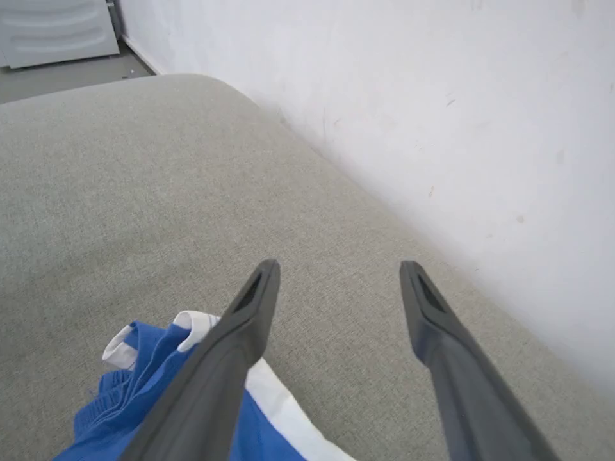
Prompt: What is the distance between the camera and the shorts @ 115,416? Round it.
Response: 19cm

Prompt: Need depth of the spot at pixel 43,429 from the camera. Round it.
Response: 22cm

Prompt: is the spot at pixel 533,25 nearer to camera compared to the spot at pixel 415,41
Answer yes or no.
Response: Yes

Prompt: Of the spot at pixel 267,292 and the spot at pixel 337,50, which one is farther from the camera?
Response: The spot at pixel 337,50

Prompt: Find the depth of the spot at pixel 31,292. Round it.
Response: 29cm

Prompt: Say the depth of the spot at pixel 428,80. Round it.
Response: 38cm

